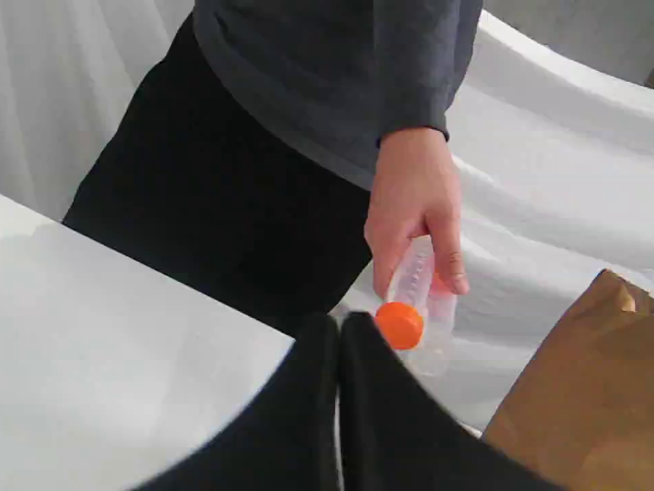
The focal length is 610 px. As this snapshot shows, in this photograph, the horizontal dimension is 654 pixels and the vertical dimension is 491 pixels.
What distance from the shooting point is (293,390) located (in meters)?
0.09

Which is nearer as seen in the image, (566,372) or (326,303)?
(566,372)

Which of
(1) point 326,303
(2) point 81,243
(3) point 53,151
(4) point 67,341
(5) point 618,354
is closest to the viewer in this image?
(5) point 618,354

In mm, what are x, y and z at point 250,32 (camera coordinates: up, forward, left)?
(235, 668, 85)

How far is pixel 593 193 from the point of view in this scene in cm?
121.6

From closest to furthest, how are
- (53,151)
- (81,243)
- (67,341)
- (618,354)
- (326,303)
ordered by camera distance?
(618,354), (67,341), (81,243), (326,303), (53,151)

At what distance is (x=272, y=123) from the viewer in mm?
697

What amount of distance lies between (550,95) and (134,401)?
973mm

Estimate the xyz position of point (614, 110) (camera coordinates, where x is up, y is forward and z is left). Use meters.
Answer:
(0.262, 1.184, -0.559)

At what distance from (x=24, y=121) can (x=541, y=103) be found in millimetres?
980

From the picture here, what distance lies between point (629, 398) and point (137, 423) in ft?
1.14

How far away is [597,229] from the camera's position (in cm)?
122.9

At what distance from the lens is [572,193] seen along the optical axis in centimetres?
120.9

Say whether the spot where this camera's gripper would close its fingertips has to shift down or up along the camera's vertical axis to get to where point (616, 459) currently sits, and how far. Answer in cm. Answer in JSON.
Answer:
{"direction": "down", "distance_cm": 11.2}

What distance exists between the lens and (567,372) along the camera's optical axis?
16.94 inches

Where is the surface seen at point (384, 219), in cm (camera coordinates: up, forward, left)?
(2.1, 48.8, -4.6)

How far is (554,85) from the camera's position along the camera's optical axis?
115.6cm

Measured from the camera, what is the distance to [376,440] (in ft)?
0.24

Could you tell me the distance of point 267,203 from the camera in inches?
28.90

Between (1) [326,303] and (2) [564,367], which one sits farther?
(1) [326,303]

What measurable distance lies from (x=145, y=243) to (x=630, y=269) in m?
1.01

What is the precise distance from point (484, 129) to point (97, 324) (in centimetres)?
84.8

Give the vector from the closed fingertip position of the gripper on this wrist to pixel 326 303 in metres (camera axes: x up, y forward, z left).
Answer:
(-0.055, 0.710, 0.004)

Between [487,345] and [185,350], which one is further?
[487,345]

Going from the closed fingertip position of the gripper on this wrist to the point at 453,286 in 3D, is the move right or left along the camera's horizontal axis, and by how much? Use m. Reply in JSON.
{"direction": "right", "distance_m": 0.092}

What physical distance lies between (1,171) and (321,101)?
780mm

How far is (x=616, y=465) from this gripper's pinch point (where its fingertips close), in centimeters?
34.4
